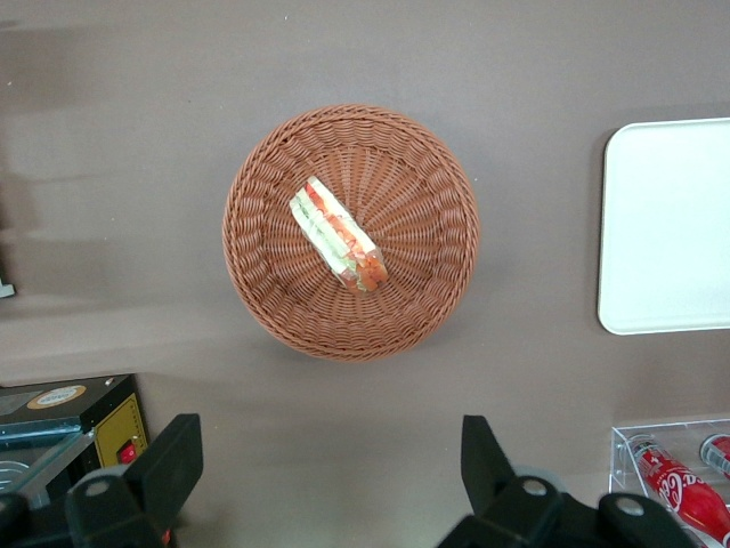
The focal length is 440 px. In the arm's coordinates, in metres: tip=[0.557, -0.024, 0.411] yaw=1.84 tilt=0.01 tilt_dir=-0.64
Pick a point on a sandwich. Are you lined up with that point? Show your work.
Sandwich: at (337, 233)
Going straight down, the gripper lands at: (357, 279)
Gap right in the picture ≈ -0.021 m
Gap up in the picture ≈ 0.048 m
Picture right, in the arm's axes = (cos(yaw), sin(yaw)) = (cos(1.84), sin(1.84)) = (-0.266, 0.964)
Picture up, in the arm's axes = (-sin(yaw), cos(yaw)) = (-0.964, -0.266)
Move = gap right × picture right + gap up × picture up = -0.021 × (-0.266, 0.964) + 0.048 × (-0.964, -0.266) = (-0.041, -0.033) m
Target = tip + move = (0.557, -0.024) + (-0.041, -0.033) = (0.516, -0.057) m
Length of the move = √((-0.041)² + (-0.033)²) = 0.053 m
Lined up (within 0.02 m)? 0.053 ≥ 0.02, so no
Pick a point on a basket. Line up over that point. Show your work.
Basket: at (274, 285)
Going straight down, the gripper lands at: (357, 279)
Gap right in the picture ≈ -0.107 m
Gap up in the picture ≈ -0.022 m
Picture right, in the arm's axes = (cos(yaw), sin(yaw)) = (cos(1.84), sin(1.84)) = (-0.266, 0.964)
Picture up, in the arm's axes = (-sin(yaw), cos(yaw)) = (-0.964, -0.266)
Move = gap right × picture right + gap up × picture up = -0.107 × (-0.266, 0.964) + (-0.022) × (-0.964, -0.266) = (0.050, -0.097) m
Target = tip + move = (0.557, -0.024) + (0.050, -0.097) = (0.607, -0.121) m
Length of the move = √(0.050² + (-0.097)²) = 0.109 m
Already lined up (within 0.02 m)? 0.109 ≥ 0.02, so no
